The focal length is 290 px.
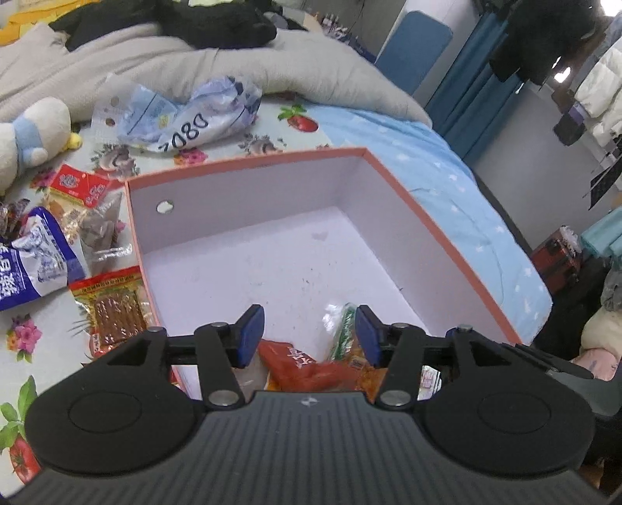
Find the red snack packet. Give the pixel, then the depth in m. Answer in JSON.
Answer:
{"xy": [299, 367], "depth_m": 0.239}

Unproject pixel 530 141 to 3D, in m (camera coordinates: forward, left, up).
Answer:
(1.578, -1.586, 0.749)

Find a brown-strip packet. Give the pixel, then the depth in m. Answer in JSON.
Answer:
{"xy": [113, 311], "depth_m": 0.255}

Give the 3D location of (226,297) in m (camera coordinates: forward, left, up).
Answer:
(0.318, 0.097, -0.061)

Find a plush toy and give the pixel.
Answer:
(27, 136)

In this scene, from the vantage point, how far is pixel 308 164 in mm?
353

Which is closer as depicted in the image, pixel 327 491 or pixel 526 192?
pixel 327 491

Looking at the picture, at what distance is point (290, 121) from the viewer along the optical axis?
580 millimetres

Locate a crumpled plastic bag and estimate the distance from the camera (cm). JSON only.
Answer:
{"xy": [187, 113], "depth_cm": 38.9}

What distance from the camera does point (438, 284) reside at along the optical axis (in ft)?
1.119

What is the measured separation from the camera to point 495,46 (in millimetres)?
1434

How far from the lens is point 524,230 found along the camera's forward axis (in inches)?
71.02

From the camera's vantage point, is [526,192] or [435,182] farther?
[526,192]

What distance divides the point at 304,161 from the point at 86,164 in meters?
0.347

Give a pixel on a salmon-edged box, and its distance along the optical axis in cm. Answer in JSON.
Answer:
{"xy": [435, 229], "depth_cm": 32.6}

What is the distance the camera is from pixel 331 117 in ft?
2.123

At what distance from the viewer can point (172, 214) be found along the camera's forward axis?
11.46 inches

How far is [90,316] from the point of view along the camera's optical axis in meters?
0.242

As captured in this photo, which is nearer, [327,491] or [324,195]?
[327,491]

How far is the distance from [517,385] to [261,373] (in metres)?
0.228

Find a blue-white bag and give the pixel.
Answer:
(31,264)

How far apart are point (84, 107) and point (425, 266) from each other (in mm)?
602

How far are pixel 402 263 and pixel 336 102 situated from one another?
484 millimetres
